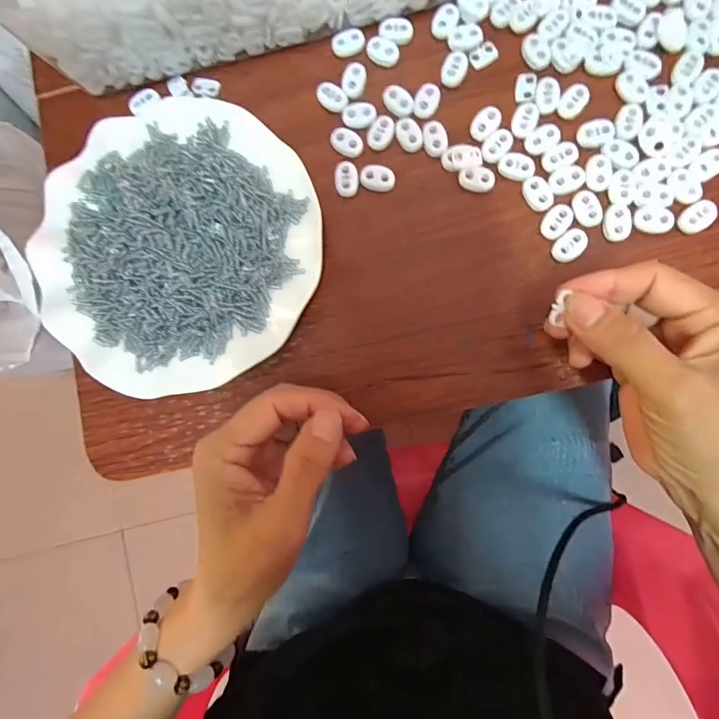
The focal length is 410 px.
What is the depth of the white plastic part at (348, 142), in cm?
27.6
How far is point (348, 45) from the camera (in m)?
0.28
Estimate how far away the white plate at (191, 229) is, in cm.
26.4
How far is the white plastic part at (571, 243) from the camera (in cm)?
25.7
